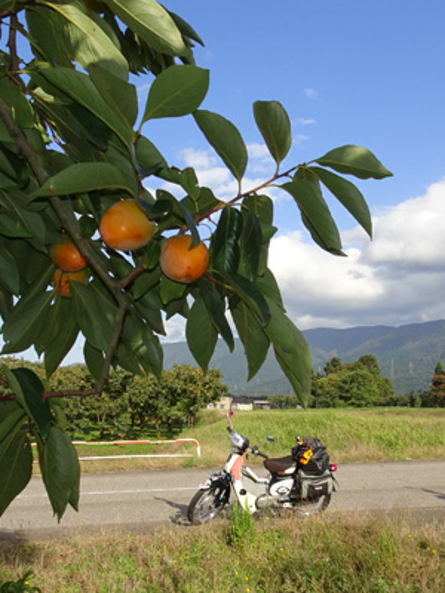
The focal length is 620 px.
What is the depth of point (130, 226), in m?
0.880
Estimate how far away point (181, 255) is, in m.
0.853
